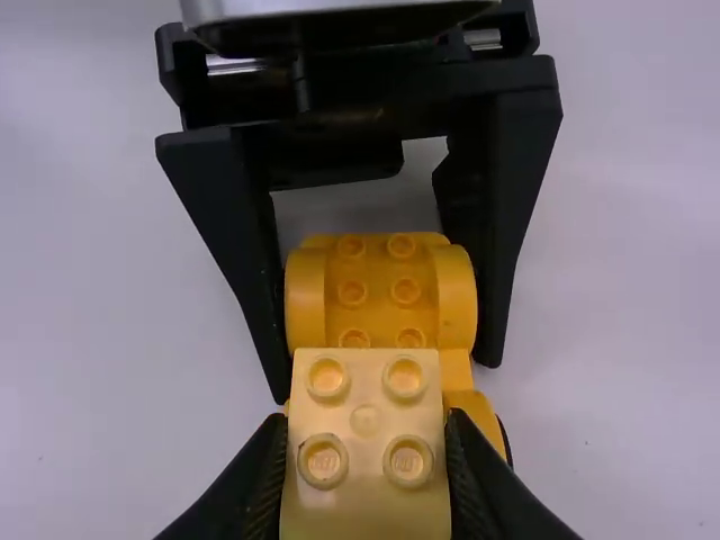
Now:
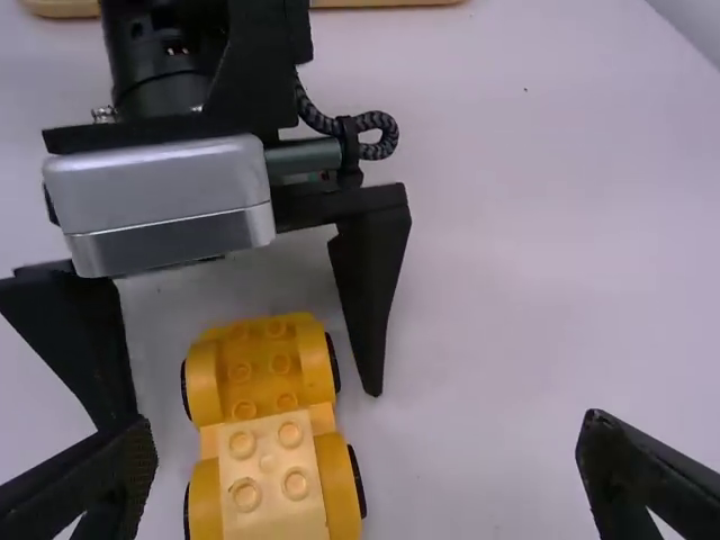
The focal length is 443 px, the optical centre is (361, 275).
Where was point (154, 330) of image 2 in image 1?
hidden
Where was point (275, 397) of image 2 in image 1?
[396, 332]
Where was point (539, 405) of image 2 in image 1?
out of view
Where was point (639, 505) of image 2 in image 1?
on the gripper
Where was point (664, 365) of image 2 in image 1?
out of view
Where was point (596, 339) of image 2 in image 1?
out of view
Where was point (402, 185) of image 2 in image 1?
moved
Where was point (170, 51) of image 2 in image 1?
out of view
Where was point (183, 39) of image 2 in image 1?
out of view
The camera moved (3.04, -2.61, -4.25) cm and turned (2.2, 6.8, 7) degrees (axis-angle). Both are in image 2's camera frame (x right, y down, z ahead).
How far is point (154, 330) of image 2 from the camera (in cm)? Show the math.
Match in image 1: hidden, so can't triangulate
Depth ≈ 20.5 cm
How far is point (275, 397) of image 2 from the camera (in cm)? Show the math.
Match in image 1: (396, 332)
Lens distortion: small
Without the rotation = (396, 332) rotated by (-2.2, -6.8, -7) degrees = (351, 348)
Parallax in x = 351 - 275 = 76 px
Pixels from centre = 351 - 361 = -10 px
Depth = (focal length · move right - pixels from centre · move ahead) / parallax = (443 · 3.04 - (-10) · (-4.25)) / 76 = (1346.72 - 42.5) / 76 = 1304.22 / 76 = 17.2 cm
